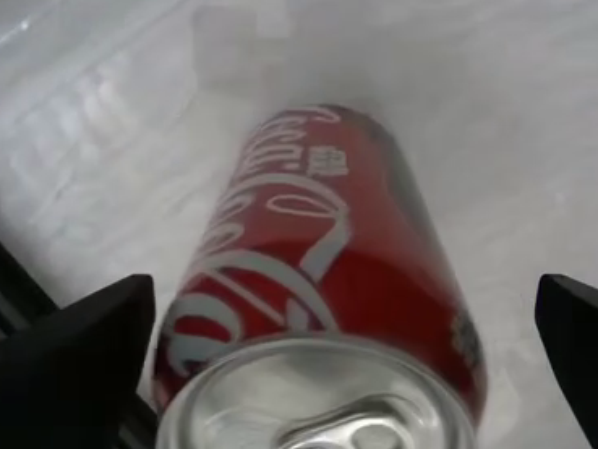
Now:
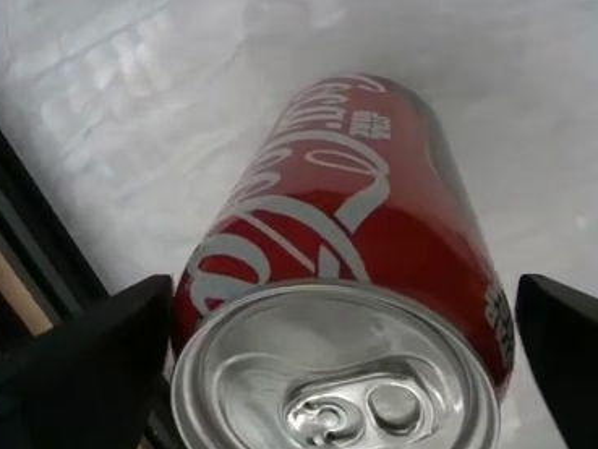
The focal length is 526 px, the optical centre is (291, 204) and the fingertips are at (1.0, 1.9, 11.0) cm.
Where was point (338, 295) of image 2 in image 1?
[310, 346]
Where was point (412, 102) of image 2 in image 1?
[367, 130]
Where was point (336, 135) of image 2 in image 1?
[294, 177]
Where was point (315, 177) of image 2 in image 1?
[277, 227]
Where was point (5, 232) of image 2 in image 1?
out of view
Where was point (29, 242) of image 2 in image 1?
[13, 314]
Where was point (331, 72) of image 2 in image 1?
[288, 98]
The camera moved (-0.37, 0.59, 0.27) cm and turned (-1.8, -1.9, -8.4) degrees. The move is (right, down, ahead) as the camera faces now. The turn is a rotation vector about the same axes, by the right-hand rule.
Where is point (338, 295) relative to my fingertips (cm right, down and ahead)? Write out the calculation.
Match in image 1: (310, 346)
Lens distortion: small
Corrected for the turn = (310, 346) rotated by (1.8, 1.9, 8.4) degrees = (308, 331)
Parallax in y = 331 - 295 = 36 px
Pixels from centre = 331 - 204 = 127 px
Depth = (focal length · move down - pixels from centre · move ahead) / parallax = (526 · 0.59 - 127 · 0.27) / 36 = (310.34 - 34.29) / 36 = 276.05 / 36 = 7.7 cm
Right of the camera = (x - centre x) · depth / focal length = (338 - 291) · 7.7 / 526 = 0.7 cm
Down from the camera = (y - centre y) · depth / focal length = (295 - 204) · 7.7 / 526 = 1.3 cm
Offset = (right, down, depth) - fingertips = (0.7, 1.3, 7.7) - (1.0, 1.9, 11.0) = (-0.3, -0.6, -3.3) cm
Between the fingers? maybe
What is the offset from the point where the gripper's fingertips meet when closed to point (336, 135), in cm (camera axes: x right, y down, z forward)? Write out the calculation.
Match in image 1: (294, 177)
Lens distortion: small
Corrected for the turn = (294, 177) rotated by (1.8, 1.9, 8.4) degrees = (317, 162)
Parallax in y = 162 - 135 = 27 px
Pixels from centre = 162 - 204 = -42 px
Depth = (focal length · move down - pixels from centre · move ahead) / parallax = (526 · 0.59 - (-42) · 0.27) / 27 = (310.34 - (-11.34)) / 27 = 321.68 / 27 = 11.9 cm
Right of the camera = (x - centre x) · depth / focal length = (336 - 291) · 11.9 / 526 = 1.0 cm
Down from the camera = (y - centre y) · depth / focal length = (135 - 204) · 11.9 / 526 = -1.6 cm
Offset = (right, down, depth) - fingertips = (1.0, -1.6, 11.9) - (1.0, 1.9, 11.0) = (0.0, -3.5, 0.9) cm
Between the fingers? no
